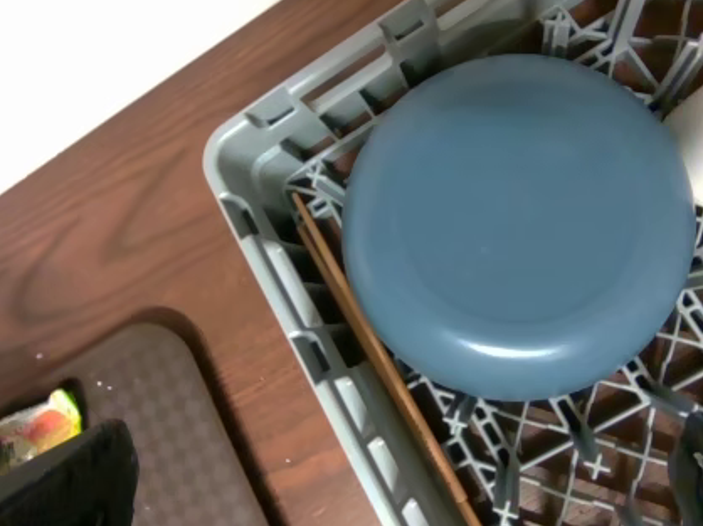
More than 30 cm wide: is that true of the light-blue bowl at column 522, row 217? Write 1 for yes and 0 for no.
0
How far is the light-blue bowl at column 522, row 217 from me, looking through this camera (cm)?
About 27.1 cm.
